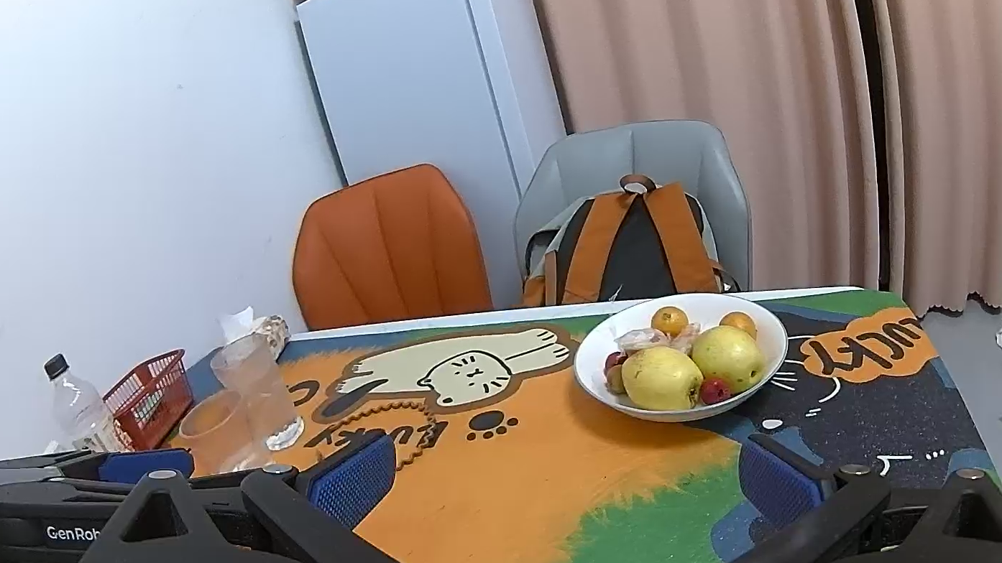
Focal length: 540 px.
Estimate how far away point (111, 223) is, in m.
0.709
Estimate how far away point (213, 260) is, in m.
0.957
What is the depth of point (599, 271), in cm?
91.2
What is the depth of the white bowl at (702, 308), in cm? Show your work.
Actual size ≈ 20.2 cm
Edges: (574, 357), (784, 357)
Size in the image = 784 - 574 = 210 px
Distance = focal length × actual size / size in the image = 540 × 20.2 / 210 = 51.9 cm
